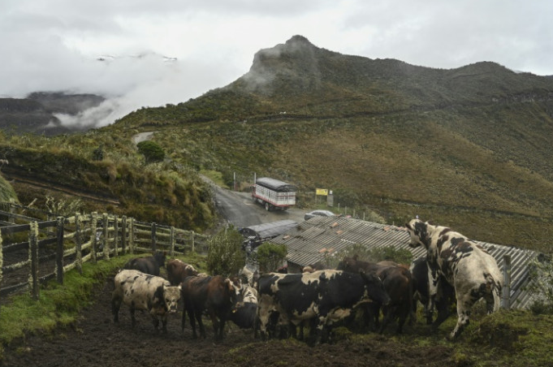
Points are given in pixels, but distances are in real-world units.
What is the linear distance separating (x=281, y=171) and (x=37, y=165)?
45.5 metres

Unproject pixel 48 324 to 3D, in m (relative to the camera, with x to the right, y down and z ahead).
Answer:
(-4.56, 2.82, 8.53)

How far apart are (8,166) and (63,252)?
10.9 m

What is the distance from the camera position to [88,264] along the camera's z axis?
501 inches

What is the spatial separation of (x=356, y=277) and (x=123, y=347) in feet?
16.0

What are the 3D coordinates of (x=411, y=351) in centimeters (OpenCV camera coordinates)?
(210, 263, 676)

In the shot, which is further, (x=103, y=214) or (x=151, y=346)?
(x=103, y=214)

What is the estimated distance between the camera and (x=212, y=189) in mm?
42576

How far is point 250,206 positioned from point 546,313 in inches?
1411

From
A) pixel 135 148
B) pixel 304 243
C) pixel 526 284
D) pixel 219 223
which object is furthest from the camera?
pixel 135 148

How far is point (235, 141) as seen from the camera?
2884 inches

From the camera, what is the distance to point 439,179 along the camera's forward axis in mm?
68671

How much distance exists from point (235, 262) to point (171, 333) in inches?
250

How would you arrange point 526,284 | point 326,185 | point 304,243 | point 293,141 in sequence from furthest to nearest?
point 293,141 > point 326,185 > point 304,243 > point 526,284

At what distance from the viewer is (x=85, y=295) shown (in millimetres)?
10970

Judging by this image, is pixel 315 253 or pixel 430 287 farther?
pixel 315 253

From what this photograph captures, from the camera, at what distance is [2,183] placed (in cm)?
1451

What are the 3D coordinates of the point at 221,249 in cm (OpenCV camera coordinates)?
(-212, 254, 1654)

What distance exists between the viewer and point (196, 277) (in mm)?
11180

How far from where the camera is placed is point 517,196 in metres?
67.0

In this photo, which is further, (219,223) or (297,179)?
(297,179)

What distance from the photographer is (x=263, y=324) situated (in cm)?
935

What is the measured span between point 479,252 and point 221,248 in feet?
34.8
